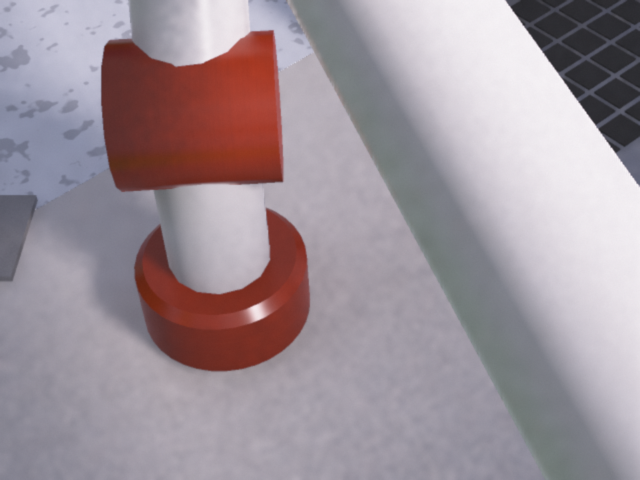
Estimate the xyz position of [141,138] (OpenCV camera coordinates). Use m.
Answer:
(-0.060, -0.034, 0.380)

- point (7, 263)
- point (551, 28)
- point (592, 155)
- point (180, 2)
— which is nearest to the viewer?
point (592, 155)

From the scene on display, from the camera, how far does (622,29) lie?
58.5 cm

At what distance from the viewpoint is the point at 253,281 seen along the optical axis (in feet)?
1.473

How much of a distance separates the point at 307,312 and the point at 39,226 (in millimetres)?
138

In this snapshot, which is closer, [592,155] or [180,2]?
[592,155]

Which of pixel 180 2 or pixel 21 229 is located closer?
pixel 180 2

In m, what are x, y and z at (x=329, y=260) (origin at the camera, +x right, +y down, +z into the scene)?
(0.004, 0.009, 0.502)

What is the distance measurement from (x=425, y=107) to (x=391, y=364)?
258 millimetres

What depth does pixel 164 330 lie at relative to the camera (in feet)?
1.478

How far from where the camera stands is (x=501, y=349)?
0.195 m

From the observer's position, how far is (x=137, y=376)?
463 mm

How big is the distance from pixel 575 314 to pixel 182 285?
282 millimetres

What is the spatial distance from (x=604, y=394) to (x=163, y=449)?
0.288 meters

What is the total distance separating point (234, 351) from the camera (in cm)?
44.9

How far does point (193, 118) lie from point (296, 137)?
183 millimetres

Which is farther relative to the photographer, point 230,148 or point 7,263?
point 7,263

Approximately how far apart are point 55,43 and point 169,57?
25.9cm

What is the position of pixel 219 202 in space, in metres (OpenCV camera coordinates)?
(-0.036, -0.014, 0.410)

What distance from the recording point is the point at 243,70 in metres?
0.380

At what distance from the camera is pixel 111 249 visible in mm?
512

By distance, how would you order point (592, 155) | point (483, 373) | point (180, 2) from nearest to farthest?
1. point (592, 155)
2. point (180, 2)
3. point (483, 373)

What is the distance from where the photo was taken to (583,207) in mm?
194
